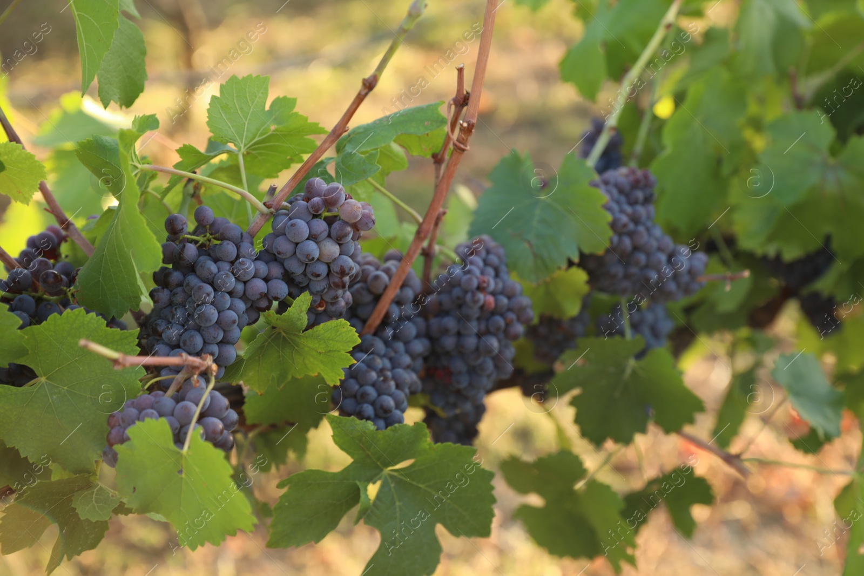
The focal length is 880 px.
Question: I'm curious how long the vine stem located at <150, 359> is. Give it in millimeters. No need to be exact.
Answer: 79

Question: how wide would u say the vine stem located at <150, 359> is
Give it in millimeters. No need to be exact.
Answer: 5

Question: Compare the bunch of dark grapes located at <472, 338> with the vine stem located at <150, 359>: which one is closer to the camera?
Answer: vine stem

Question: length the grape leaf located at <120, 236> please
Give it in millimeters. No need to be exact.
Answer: 114

